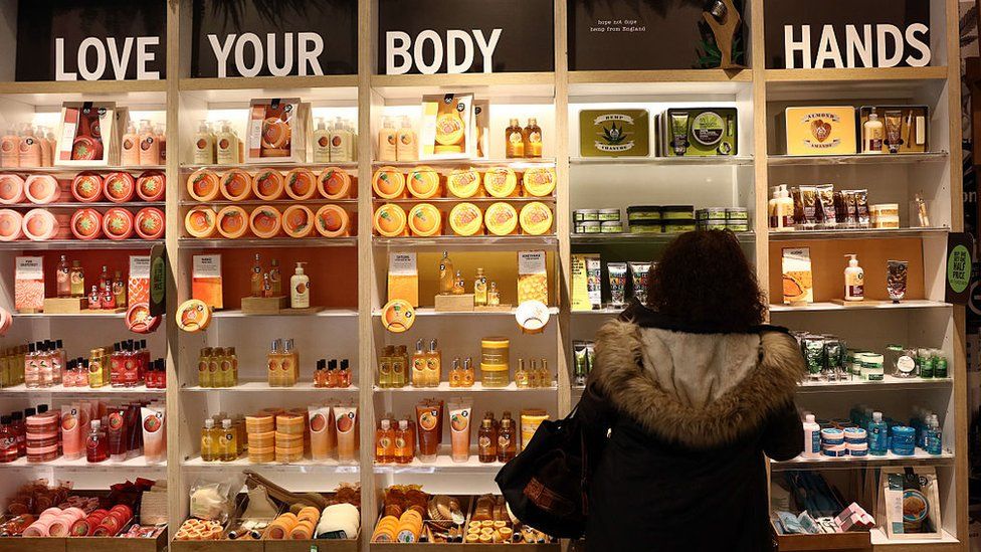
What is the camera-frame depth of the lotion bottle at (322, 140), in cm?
387.7
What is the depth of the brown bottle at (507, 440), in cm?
379.1
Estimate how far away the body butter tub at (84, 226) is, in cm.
393.0
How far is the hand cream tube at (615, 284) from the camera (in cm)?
382.4
